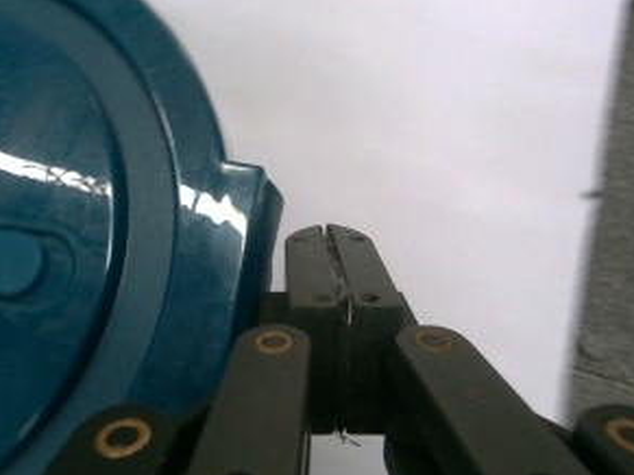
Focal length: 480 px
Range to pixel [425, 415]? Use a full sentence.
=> In camera coordinates, pixel [425, 415] has a depth of 6.2 cm.
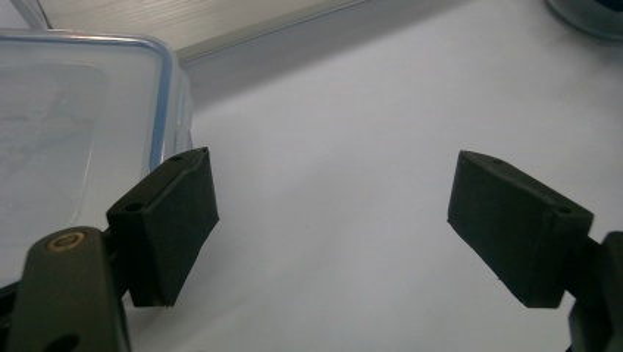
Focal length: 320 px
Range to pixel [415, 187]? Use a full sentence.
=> In camera coordinates, pixel [415, 187] has a depth of 21.5 cm.
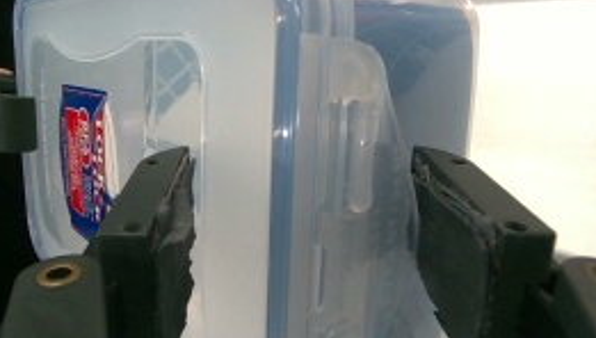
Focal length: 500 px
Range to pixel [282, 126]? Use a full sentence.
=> In camera coordinates, pixel [282, 126] has a depth of 8.2 cm.
